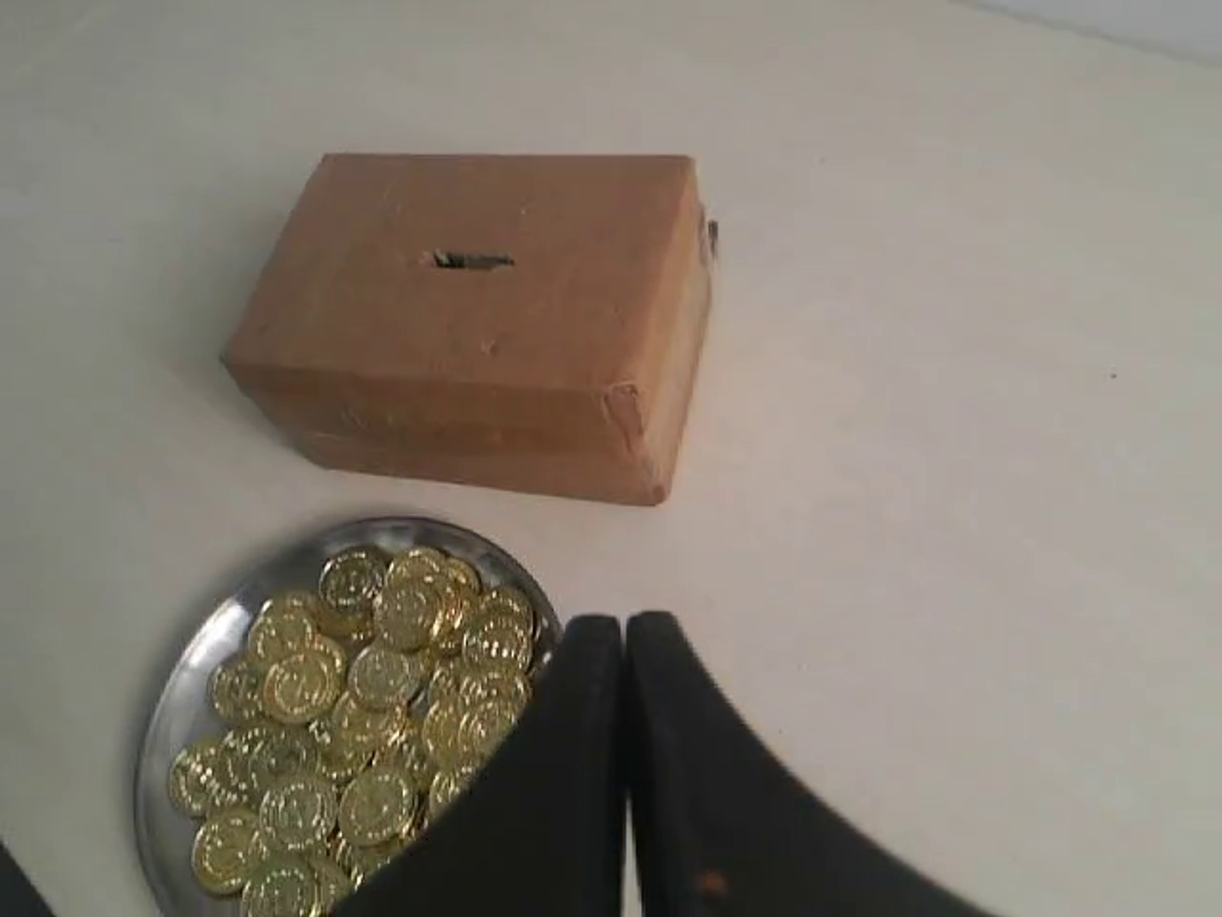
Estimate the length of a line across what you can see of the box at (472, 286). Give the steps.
Real size ~ 16.0 cm
Edge pixels: (449, 481), (489, 155)
Apparent size = sqrt((489 - 449)**2 + (481 - 155)**2) = 328 px
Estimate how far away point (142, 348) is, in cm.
58.1
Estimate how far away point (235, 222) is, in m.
0.62
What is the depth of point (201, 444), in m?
0.53
